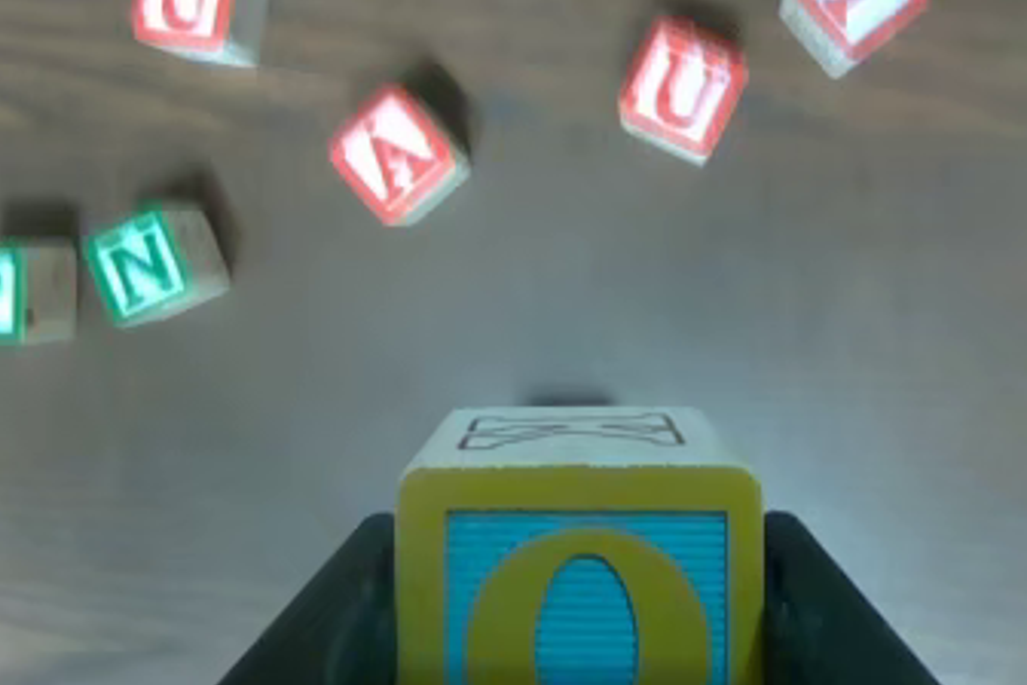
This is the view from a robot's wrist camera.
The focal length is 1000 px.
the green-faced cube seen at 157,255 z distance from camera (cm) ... 31.2
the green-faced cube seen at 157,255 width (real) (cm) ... 3.9
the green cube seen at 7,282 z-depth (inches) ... 12.4
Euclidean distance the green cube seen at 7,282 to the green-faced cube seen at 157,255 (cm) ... 5.1
